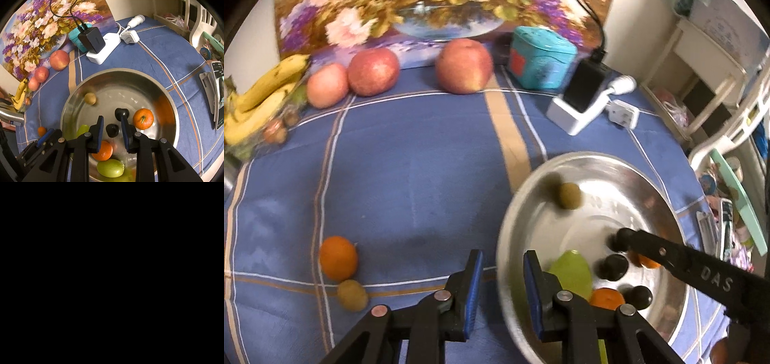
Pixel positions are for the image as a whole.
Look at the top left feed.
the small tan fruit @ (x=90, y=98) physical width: 2.9 cm
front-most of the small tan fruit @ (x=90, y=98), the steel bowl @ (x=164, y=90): The steel bowl
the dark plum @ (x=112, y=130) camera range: 14.0 cm
